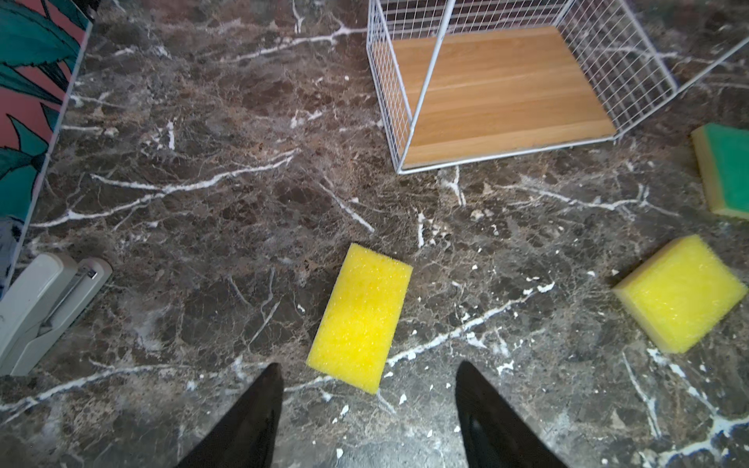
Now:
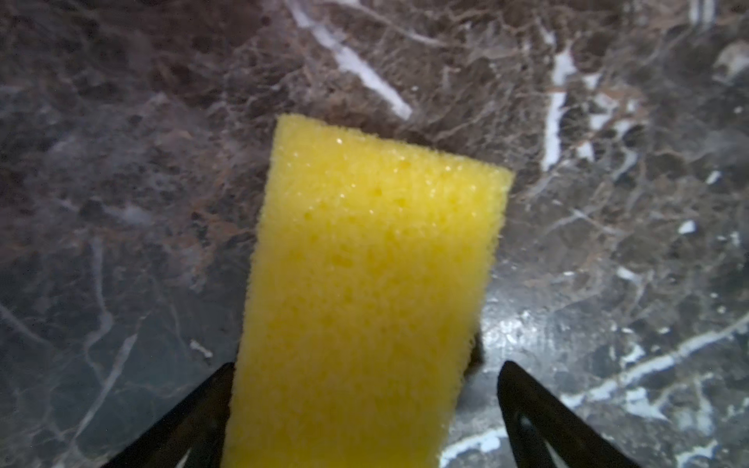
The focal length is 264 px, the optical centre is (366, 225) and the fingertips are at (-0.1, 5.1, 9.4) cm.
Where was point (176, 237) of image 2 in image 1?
[298, 267]
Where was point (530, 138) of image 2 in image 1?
[413, 237]
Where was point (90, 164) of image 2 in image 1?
[276, 245]
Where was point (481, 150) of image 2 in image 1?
[397, 241]
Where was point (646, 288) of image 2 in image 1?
[464, 289]
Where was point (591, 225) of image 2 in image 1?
[439, 266]
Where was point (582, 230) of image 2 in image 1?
[436, 267]
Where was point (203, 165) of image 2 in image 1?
[310, 245]
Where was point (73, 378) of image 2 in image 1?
[254, 318]
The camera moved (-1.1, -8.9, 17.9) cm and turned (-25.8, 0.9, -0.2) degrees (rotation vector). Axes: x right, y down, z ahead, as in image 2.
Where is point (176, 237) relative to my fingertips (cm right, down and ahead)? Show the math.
Match in image 1: (298, 267)
Lens distortion: small
With the camera's turn undone = (298, 267) rotated by (25.8, -0.9, 0.2) degrees = (291, 145)
Parallax in x = 291 − 176 = 115 px
Pixels from centre = 291 − 366 = -75 px
Depth = (focal length × move right − pixels from centre × move ahead) ÷ parallax = (264 × (-1.1) − (-75) × 17.9) ÷ 115 = (-290.4 − (-1342.5)) ÷ 115 = 1052.1 ÷ 115 = 9.1 cm
Right of the camera = (x − centre x) × depth ÷ focal length = (176 − 366) × 9.1 ÷ 264 = -6.5 cm
Down from the camera = (y − centre y) × depth ÷ focal length = (237 − 225) × 9.1 ÷ 264 = 0.4 cm
From the fingertips = (right, down, depth) − fingertips = (-6.5, 0.4, 9.1) − (-0.1, 5.1, 9.4) = (-6.4, -4.7, -0.3) cm
Between the fingers? no
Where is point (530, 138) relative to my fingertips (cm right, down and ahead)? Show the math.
Match in image 1: (413, 237)
Lens distortion: small
With the camera's turn undone = (413, 237) rotated by (25.8, -0.9, 0.2) degrees = (413, 112)
Parallax in x = 413 − 530 = -117 px
Pixels from centre = 413 − 366 = 47 px
Depth = (focal length × move right − pixels from centre × move ahead) ÷ parallax = (264 × (-1.1) − 47 × 17.9) ÷ (-117) = (-290.4 − 841.3) ÷ (-117) = -1131.7 ÷ (-117) = 9.7 cm
Right of the camera ≈ 6.0 cm
Down from the camera ≈ -3.0 cm
From the fingertips = (right, down, depth) − fingertips = (6.0, -3.0, 9.7) − (-0.1, 5.1, 9.4) = (6.1, -8.1, 0.3) cm
Between the fingers? no
